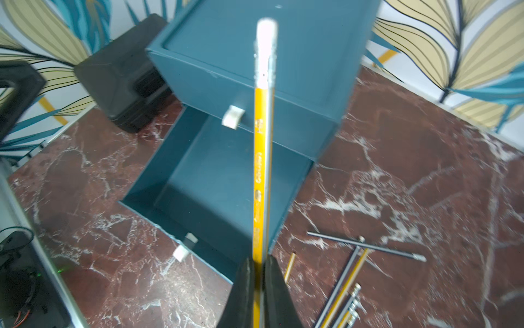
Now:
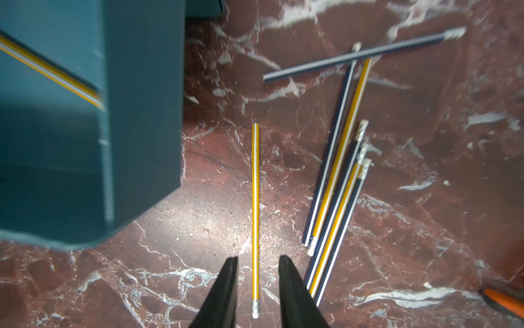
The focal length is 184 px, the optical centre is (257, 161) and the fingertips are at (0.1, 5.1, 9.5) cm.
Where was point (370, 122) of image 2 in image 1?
[362, 286]
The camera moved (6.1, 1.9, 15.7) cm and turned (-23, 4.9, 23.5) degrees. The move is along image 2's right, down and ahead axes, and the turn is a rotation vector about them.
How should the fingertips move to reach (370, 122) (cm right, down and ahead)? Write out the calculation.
Same point in image 1: (362, 286)
Lens distortion: small, but non-square pixels can throw off triangulation
Depth ≈ 18.2 cm
Right of the camera ≈ 11.2 cm
Down from the camera ≈ -3.6 cm
Offset = (right, down, depth) - fingertips = (11.2, -3.6, 18.2) - (0.1, 5.1, 9.5) = (11.1, -8.7, 8.7) cm
Between the fingers? no
